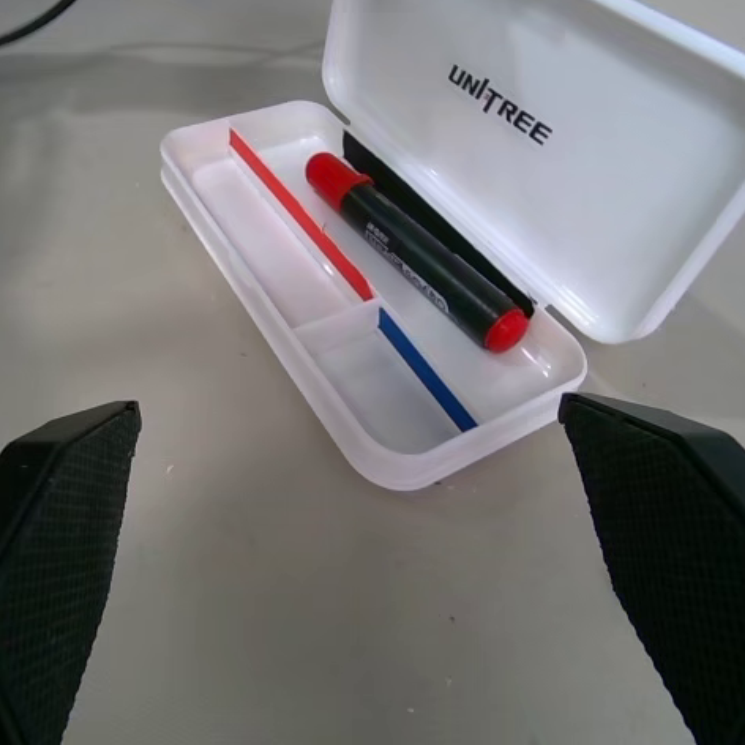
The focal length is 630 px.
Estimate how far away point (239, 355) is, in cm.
24.5
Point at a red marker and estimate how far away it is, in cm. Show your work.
Position in the image: (450, 283)
Endpoints: (398, 268), (429, 234)
Size in the image = √((429 − 398)² + (268 − 234)²) = 46 px
True size ≈ 1.8 cm
Depth = focal length × true size / size in the image = 630 × 1.8 / 46 = 24.7 cm
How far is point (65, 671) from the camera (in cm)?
7.1
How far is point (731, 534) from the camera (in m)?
0.063
